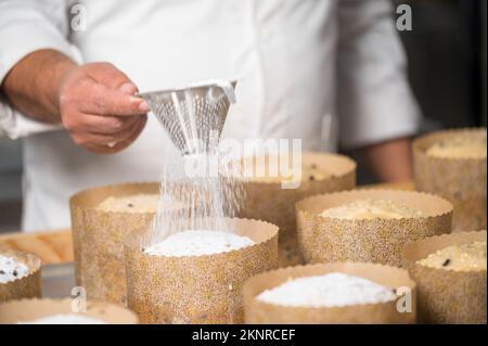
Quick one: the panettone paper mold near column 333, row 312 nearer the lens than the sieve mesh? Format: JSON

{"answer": true}

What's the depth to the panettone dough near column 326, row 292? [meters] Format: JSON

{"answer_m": 1.32}

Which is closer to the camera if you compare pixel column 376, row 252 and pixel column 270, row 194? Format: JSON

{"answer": "pixel column 376, row 252"}

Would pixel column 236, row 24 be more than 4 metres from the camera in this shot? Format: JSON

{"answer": false}

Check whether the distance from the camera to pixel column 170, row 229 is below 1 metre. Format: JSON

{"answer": false}

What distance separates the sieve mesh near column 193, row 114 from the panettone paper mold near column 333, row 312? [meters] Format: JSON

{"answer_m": 0.33}

